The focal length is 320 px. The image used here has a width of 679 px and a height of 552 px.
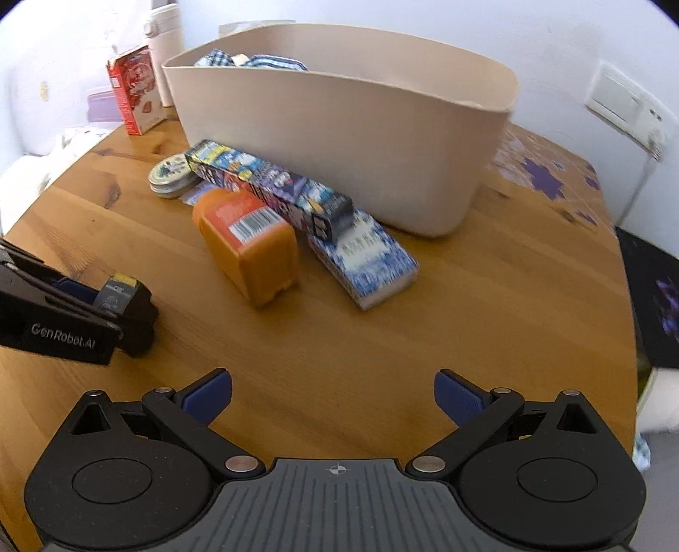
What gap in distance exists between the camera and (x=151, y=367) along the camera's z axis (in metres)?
0.18

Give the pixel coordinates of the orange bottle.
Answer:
(251, 246)

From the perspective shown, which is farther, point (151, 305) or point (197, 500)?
point (151, 305)

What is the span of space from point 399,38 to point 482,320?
0.29 meters

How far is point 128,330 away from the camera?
6.50 inches

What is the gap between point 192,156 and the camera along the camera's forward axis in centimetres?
22.6

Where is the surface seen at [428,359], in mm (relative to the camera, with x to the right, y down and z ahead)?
(50, 37, 183)

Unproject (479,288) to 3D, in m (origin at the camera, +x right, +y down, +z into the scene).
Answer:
(0.095, -0.006, 0.208)

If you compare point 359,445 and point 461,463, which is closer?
point 461,463

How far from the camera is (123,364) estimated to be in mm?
177

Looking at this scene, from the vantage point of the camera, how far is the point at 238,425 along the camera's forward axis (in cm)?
15.8

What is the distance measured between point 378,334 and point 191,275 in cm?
14.1

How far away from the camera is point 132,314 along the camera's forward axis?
0.17 meters

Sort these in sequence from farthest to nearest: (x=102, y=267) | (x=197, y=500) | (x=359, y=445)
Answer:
1. (x=102, y=267)
2. (x=359, y=445)
3. (x=197, y=500)

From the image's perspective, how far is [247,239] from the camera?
0.563 feet

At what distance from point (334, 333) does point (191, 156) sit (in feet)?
0.63

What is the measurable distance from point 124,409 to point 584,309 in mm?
289

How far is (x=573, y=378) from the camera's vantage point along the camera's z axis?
0.17 meters
